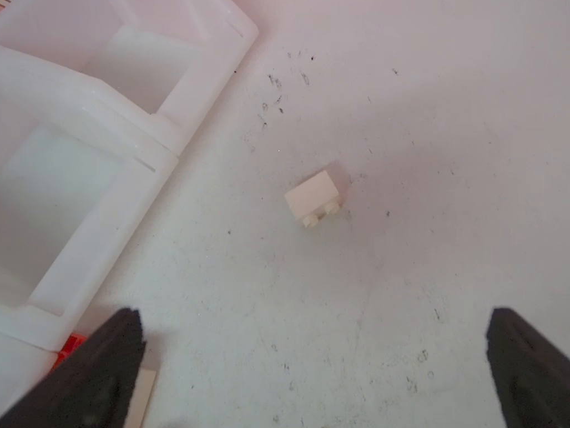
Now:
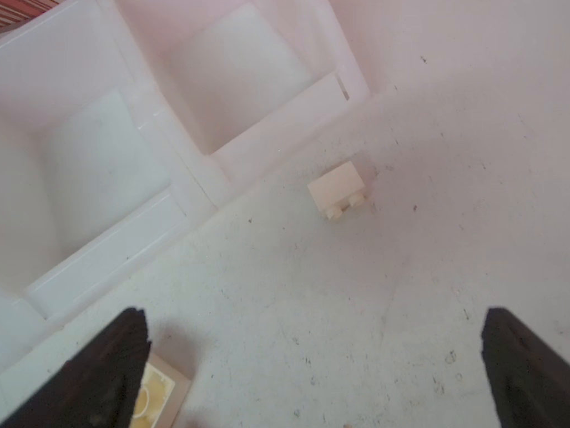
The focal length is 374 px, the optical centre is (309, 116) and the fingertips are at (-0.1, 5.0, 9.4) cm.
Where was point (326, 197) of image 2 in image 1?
[302, 206]
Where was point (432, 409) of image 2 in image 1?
[406, 408]
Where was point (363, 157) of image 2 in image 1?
[337, 166]
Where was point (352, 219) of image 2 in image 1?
[327, 227]
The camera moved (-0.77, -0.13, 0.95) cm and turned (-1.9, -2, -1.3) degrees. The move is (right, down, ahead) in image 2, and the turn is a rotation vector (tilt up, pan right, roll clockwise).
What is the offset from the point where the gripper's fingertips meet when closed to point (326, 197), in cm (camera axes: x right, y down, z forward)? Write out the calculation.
Match in image 1: (302, 206)
Lens distortion: small
Without the rotation = (302, 206) rotated by (1.9, 2, 1.3) degrees = (313, 193)
Disparity in x = 313 - 326 = -13 px
Pixels from centre = 313 - 309 = 4 px
Depth = (focal length * move right - pixels from centre * move ahead) / disparity = (374 * (-0.77) - 4 * 0.95) / (-13) = (-287.98 - 3.8) / (-13) = -291.78 / (-13) = 22.4 cm
Right of the camera: about 1.0 cm
Down from the camera: about 4.6 cm
Offset = (right, down, depth) - fingertips = (1.0, 4.6, 22.4) - (-0.1, 5.0, 9.4) = (1.1, -0.4, 13.0) cm
Between the fingers? no
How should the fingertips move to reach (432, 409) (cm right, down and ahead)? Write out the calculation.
Match in image 1: (406, 408)
Lens distortion: small
Without the rotation = (406, 408) rotated by (1.9, 2, 1.3) degrees = (411, 393)
Disparity in x = 411 - 432 = -21 px
Pixels from centre = 411 - 309 = 102 px
Depth = (focal length * move right - pixels from centre * move ahead) / disparity = (374 * (-0.77) - 102 * 0.95) / (-21) = (-287.98 - 96.9) / (-21) = -384.88 / (-21) = 18.3 cm
Right of the camera: about 6.1 cm
Down from the camera: about 13.5 cm
Offset = (right, down, depth) - fingertips = (6.1, 13.5, 18.3) - (-0.1, 5.0, 9.4) = (6.2, 8.5, 8.9) cm
Between the fingers? no
